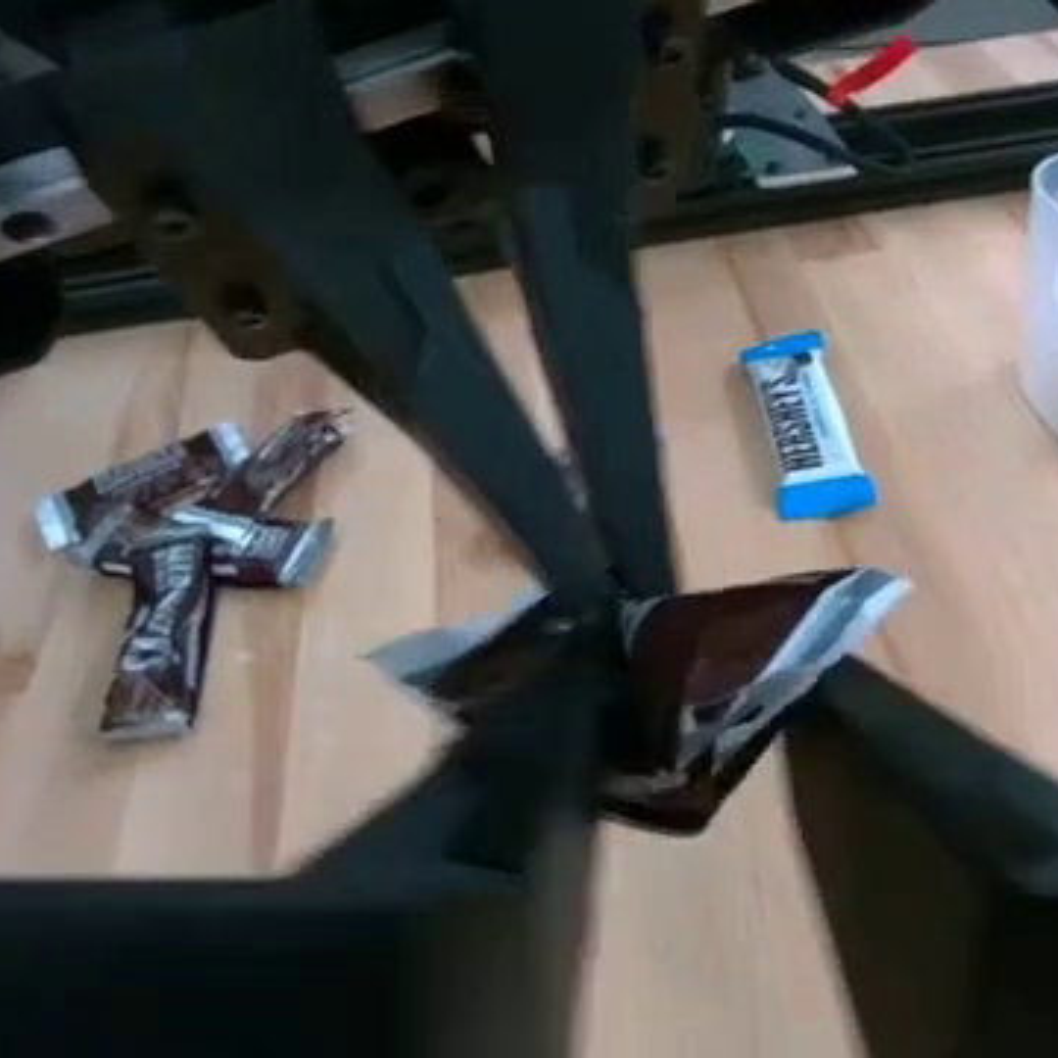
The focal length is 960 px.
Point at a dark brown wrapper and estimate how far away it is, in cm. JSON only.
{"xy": [154, 689], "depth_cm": 29.2}
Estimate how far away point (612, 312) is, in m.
0.106
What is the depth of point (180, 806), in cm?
27.5
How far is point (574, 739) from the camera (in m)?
0.079
